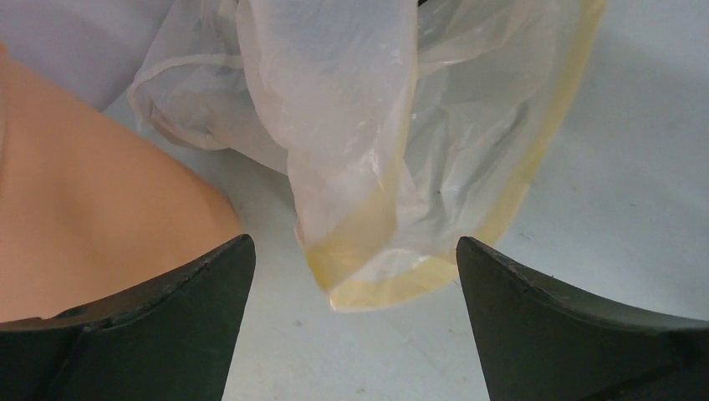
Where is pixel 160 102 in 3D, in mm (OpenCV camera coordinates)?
(-154, -79, 282)

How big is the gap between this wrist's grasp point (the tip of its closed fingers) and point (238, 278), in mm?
46

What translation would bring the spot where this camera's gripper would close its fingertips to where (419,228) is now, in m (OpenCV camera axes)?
(0.057, 0.006, 0.170)

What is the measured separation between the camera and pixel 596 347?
0.063 m

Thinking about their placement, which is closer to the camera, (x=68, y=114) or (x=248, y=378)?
(x=68, y=114)

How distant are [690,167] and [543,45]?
5.95 inches

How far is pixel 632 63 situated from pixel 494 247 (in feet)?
0.679

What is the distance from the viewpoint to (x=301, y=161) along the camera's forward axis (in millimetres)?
181

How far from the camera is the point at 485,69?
0.966 ft

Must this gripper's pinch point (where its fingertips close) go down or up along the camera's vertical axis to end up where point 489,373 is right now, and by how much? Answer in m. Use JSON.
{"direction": "down", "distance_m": 0.037}

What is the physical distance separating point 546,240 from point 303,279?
212 mm

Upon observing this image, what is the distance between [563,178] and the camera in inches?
11.91

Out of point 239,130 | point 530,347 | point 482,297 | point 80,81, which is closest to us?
point 530,347

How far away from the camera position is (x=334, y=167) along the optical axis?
17.8 centimetres

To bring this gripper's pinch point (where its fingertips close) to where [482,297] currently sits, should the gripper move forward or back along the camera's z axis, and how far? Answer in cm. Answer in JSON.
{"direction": "back", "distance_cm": 3.0}

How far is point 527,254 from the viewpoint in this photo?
0.961 ft

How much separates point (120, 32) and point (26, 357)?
1.626ft

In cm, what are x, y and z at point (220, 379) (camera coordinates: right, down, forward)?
(-4.4, 5.7, 11.5)

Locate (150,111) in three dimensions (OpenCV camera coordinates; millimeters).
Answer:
(-168, -74, 290)

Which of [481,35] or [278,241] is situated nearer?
[481,35]

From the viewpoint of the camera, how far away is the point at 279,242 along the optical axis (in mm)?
347

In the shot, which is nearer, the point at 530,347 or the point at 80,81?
the point at 530,347

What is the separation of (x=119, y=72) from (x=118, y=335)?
0.495 m

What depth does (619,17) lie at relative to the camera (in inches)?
12.95

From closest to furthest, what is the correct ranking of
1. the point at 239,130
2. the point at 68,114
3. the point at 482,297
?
the point at 482,297 < the point at 68,114 < the point at 239,130

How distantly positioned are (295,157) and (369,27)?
2.99 inches

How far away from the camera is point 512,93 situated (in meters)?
0.301
